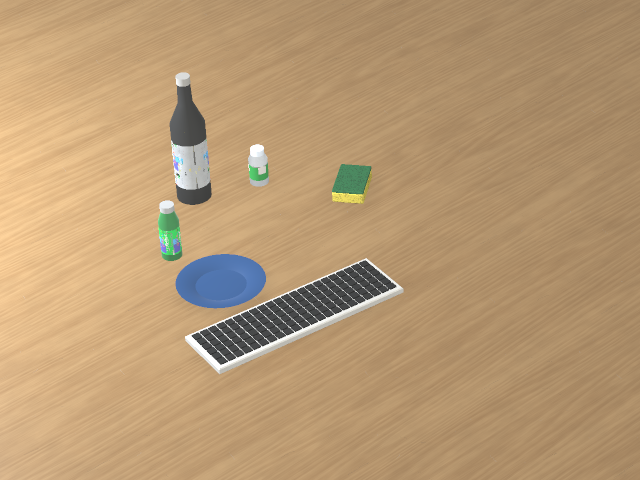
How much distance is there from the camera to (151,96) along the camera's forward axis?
15.165 ft

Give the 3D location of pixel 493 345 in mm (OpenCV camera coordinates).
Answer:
(337, 205, 3801)

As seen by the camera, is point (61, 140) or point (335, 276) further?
point (61, 140)

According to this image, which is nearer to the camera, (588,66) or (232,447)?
(232,447)

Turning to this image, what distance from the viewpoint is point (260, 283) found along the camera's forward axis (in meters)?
3.977

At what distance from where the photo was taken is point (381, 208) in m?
4.200

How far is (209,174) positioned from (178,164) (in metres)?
0.079

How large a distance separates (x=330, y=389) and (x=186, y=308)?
395 millimetres

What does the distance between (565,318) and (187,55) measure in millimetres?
1360

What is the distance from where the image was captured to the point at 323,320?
386.6cm

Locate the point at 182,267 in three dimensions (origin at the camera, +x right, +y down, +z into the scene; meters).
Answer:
(-0.285, 0.057, 4.057)

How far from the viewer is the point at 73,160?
173.61 inches

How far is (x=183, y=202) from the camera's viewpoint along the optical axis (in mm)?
4248

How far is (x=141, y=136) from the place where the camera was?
448.0 cm

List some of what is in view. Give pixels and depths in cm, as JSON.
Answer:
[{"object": "plate", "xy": [220, 281], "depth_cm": 400.4}]

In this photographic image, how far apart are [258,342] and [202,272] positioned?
278 mm

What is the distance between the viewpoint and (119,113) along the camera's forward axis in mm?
4566

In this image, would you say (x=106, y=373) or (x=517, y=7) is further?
(x=517, y=7)
